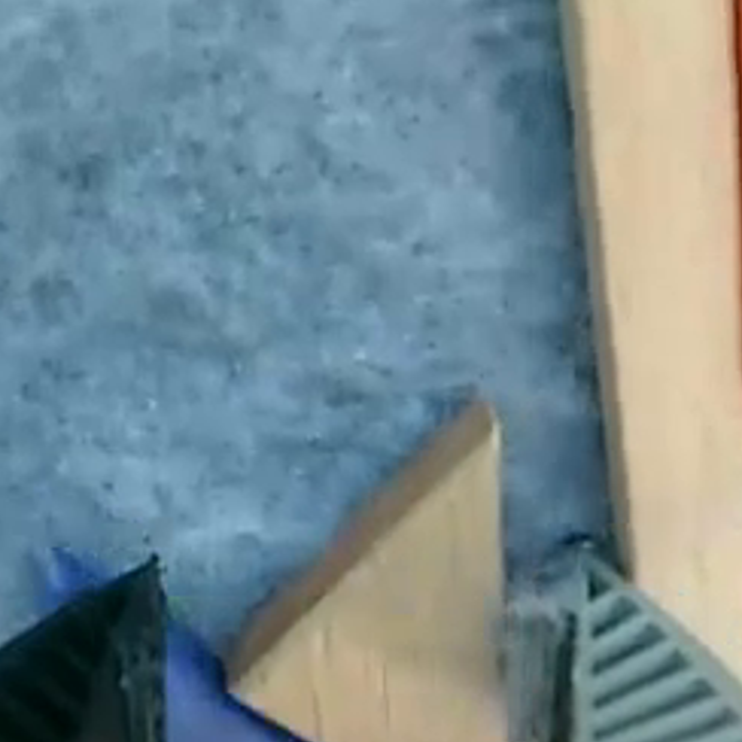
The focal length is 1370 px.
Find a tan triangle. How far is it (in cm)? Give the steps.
Position in the image: (399, 646)
Edge pixels: (237, 631), (499, 623)
Span in pixels = √((499 − 237)² + (631 − 623)²) = 262 px
Actual span ≈ 2.2 cm
Depth = focal length × actual span ÷ span in pixels = 1370 × 2.2 ÷ 262 = 11.5 cm
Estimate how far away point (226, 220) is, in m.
0.099
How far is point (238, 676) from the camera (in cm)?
11.5
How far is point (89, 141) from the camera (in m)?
0.096
